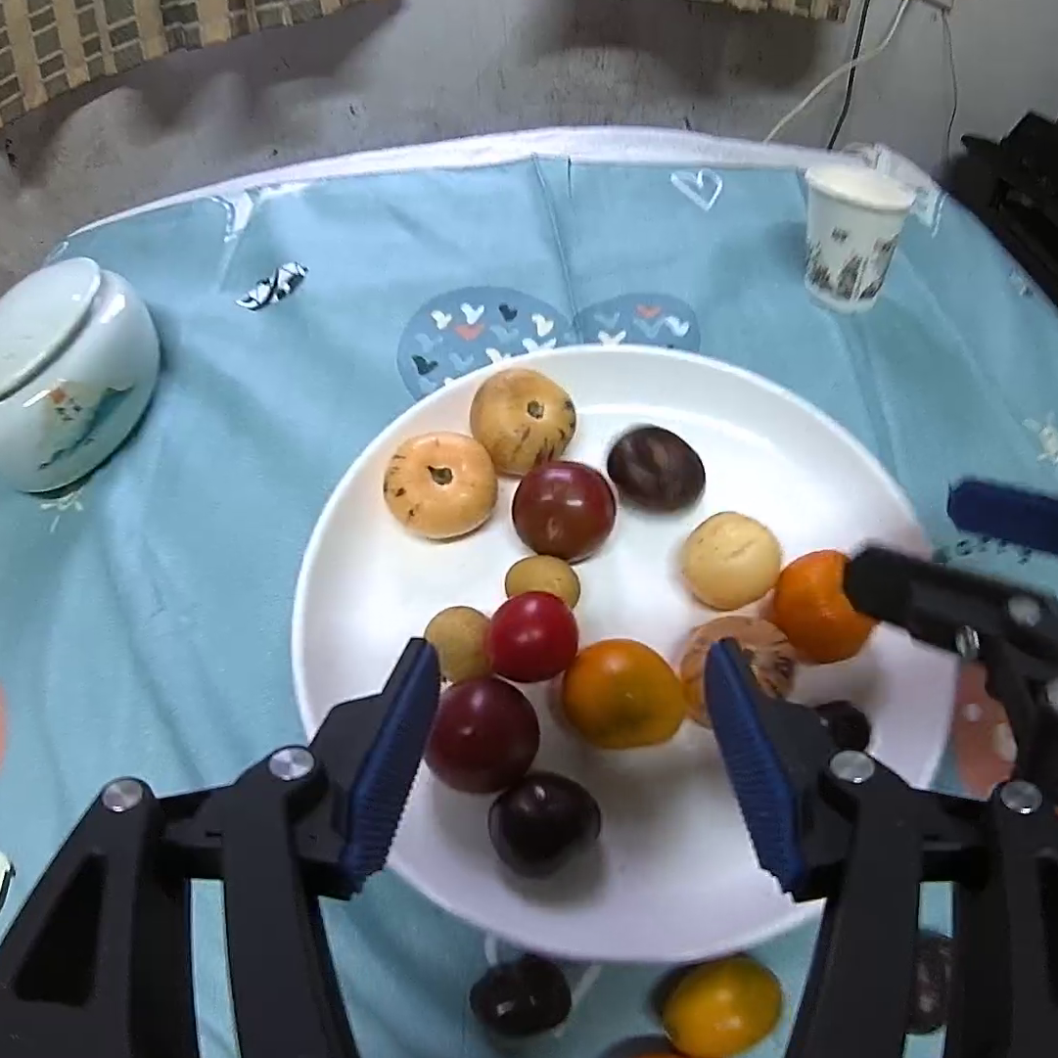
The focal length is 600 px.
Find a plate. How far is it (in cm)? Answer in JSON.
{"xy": [675, 883], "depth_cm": 17.2}
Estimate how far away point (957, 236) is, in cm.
41.9
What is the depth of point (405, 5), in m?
0.628
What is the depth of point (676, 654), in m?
0.224
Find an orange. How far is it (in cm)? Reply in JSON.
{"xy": [811, 609], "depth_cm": 20.5}
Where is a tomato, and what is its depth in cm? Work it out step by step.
Pixel: (533, 635)
Opposite edges: (487, 636), (577, 636)
Size in pixels = 577 - 487 = 90 px
Physical size ≈ 2.9 cm
Distance = focal length · physical size / size in pixels = 600 · 2.9 / 90 = 19.3 cm
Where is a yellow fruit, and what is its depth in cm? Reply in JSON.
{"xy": [741, 993], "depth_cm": 13.4}
